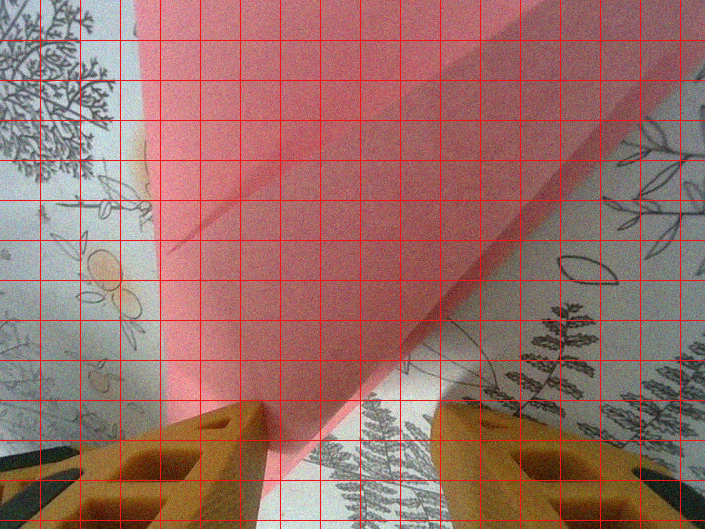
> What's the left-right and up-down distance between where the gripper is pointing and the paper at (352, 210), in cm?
left: 0.1, then up: 4.7
